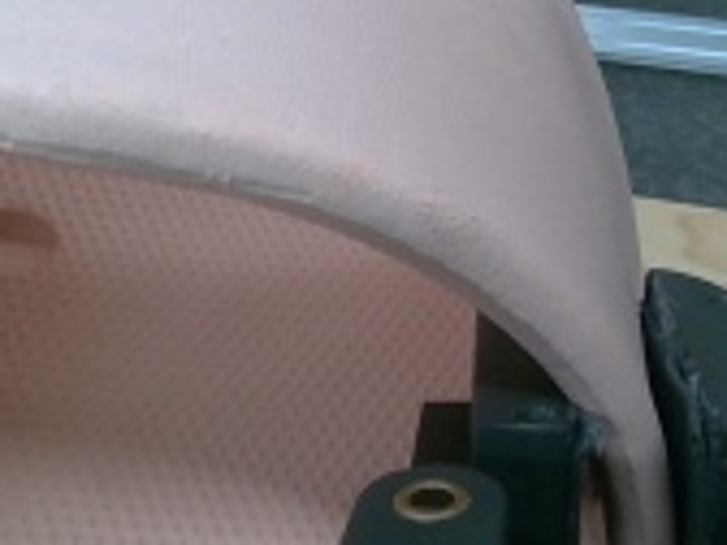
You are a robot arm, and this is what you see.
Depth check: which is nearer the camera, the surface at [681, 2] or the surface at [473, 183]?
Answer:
the surface at [473, 183]
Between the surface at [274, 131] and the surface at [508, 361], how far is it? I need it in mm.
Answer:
30mm
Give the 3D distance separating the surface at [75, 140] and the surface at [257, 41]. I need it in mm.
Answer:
17mm
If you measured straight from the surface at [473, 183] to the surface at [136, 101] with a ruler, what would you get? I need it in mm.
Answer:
26mm
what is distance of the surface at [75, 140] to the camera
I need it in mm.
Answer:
72mm
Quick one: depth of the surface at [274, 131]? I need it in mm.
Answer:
73mm
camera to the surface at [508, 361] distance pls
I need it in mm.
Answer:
85mm
